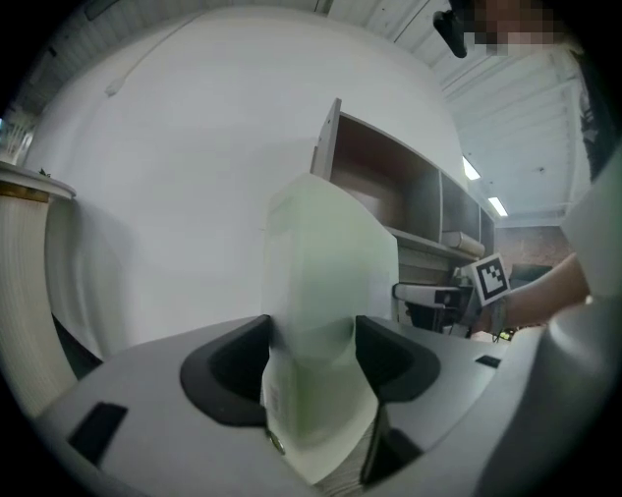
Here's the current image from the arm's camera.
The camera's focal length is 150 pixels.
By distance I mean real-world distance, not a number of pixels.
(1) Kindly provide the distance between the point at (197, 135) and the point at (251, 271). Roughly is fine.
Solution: About 41 cm
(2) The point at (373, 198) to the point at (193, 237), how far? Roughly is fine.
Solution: About 49 cm
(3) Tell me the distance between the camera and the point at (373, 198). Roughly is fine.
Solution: About 40 cm
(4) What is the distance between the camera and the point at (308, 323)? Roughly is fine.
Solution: About 8 cm
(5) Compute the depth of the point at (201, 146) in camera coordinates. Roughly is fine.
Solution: About 29 cm
